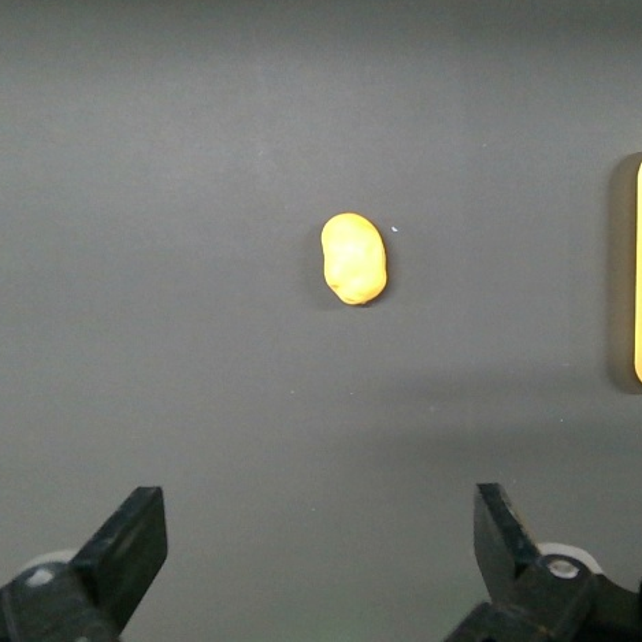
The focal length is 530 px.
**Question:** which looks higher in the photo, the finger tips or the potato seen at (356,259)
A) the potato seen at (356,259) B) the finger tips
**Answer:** A)

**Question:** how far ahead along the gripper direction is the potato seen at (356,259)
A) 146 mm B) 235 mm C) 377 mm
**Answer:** C)

